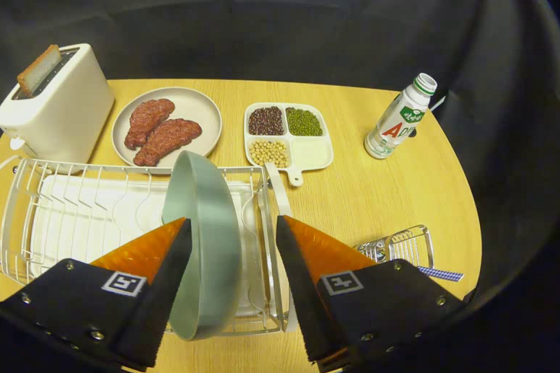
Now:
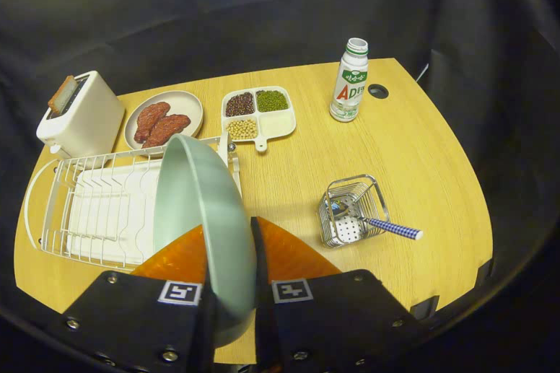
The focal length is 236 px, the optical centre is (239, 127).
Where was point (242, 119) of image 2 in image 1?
[269, 140]
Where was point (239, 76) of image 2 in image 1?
[263, 85]
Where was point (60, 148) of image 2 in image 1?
[24, 144]
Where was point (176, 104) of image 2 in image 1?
[184, 106]
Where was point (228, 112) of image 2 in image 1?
[252, 129]
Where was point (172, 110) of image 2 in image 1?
[177, 112]
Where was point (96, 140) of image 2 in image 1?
[73, 138]
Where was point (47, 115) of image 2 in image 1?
[14, 94]
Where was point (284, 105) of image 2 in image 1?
[319, 131]
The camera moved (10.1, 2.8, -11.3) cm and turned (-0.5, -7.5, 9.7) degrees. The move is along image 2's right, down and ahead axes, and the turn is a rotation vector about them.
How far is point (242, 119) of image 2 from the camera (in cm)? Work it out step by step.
Same point in image 1: (269, 140)
Lens distortion: small
Without the rotation = (269, 140) rotated by (0.5, 7.5, -9.7) degrees = (303, 130)
Shift in x = 303 - 242 = 61 px
Pixels from centre = 303 - 239 = 64 px
Depth = (focal length * move right - pixels from centre * move ahead) / shift = (236 * 10.1 - 64 * (-11.3)) / 61 = (2383.6 - (-723.2)) / 61 = 3106.8 / 61 = 50.9 cm
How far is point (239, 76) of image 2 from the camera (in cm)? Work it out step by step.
Same point in image 1: (263, 85)
Lens distortion: too large to triangulate
Depth by eye ~ 65.2 cm
